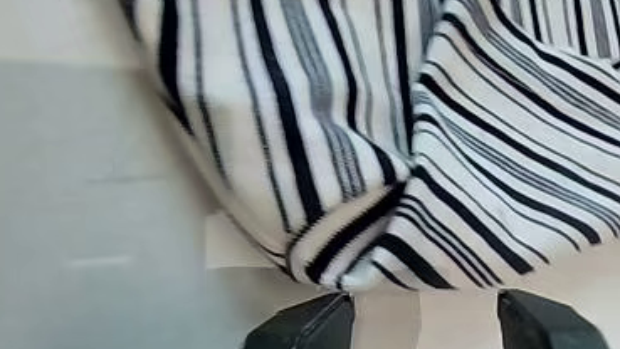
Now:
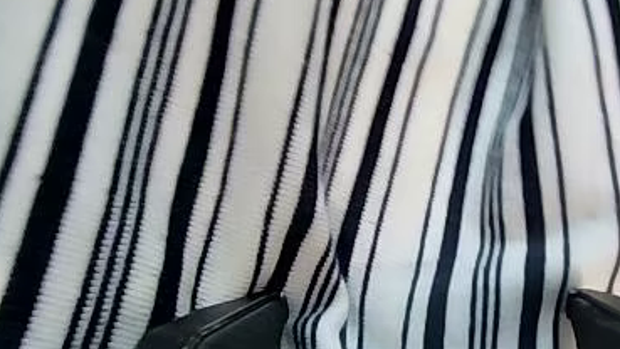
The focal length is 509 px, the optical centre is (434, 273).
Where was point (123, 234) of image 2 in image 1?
moved
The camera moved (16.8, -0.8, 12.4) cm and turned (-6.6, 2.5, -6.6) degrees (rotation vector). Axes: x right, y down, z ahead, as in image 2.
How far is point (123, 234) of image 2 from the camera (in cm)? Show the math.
Same point in image 1: it moved, so can't triangulate
Estimated depth ~ 8.2 cm
